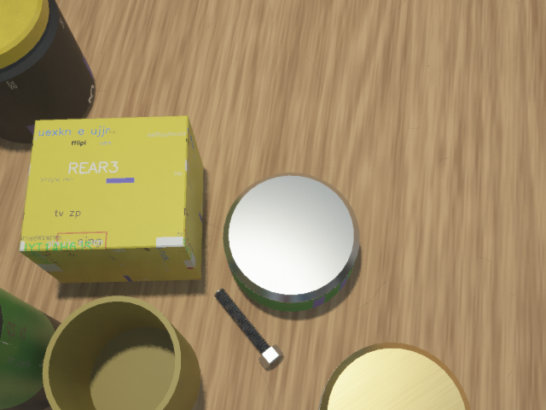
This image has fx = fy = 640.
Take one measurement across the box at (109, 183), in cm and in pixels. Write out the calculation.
True size ≈ 10.5 cm
Endpoints: (108, 118), (112, 281)
Size in the image = √((112 − 108)² + (281 − 118)²) = 163 px
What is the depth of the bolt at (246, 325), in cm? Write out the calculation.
True size ≈ 5.8 cm
Endpoints: (218, 290), (275, 361)
Size in the image = √((275 − 218)² + (361 − 290)²) = 91 px
Depth = focal length × true size ÷ size in the image = 640 × 5.8 ÷ 91 = 40.8 cm
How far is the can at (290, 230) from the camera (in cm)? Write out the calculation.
True size ≈ 8.7 cm
Endpoints: (290, 172), (290, 311)
Size in the image = 311 − 172 = 139 px
Depth = focal length × true size ÷ size in the image = 640 × 8.7 ÷ 139 = 40.1 cm
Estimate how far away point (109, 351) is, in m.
0.40
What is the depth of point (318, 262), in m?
0.39
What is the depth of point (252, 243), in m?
0.39
